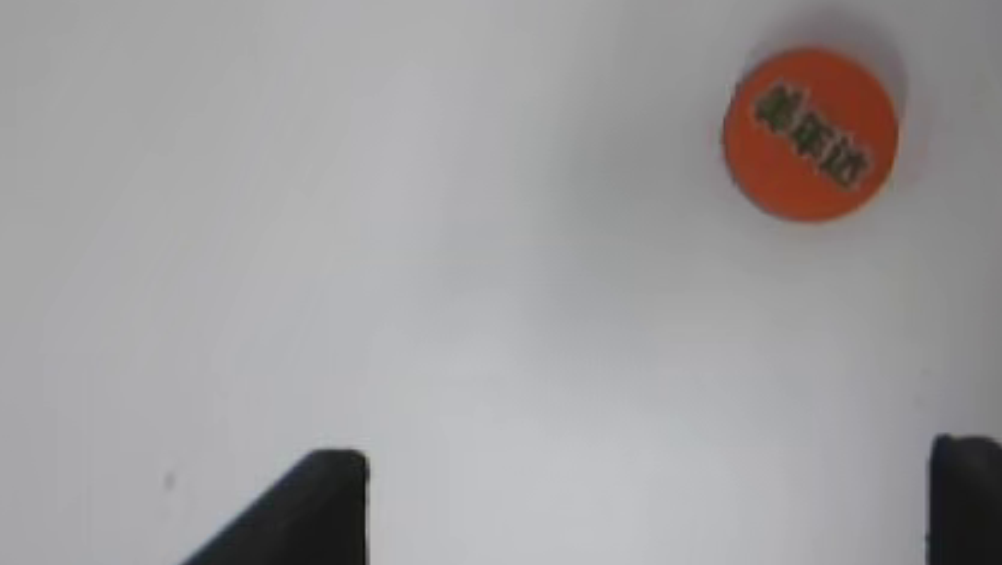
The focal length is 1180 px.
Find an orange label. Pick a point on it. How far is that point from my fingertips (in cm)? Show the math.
Where the fingertips would meet: pixel (652, 540), depth: about 12.1 cm
Orange label: pixel (810, 131), depth: about 17.8 cm
Ahead = object depth - fingertip depth = 17.8 - 12.1 = 5.7 cm
Right of the fingertips: about 2.3 cm
Down from the fingertips: about -5.0 cm
Distance = sqrt(ahead^2 + right^2 + down^2) = sqrt(5.7^2 + 2.3^2 + (-5.0)^2) = 7.9 cm
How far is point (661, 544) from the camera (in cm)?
21.3
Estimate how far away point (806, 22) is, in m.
0.194
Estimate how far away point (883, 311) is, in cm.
20.2
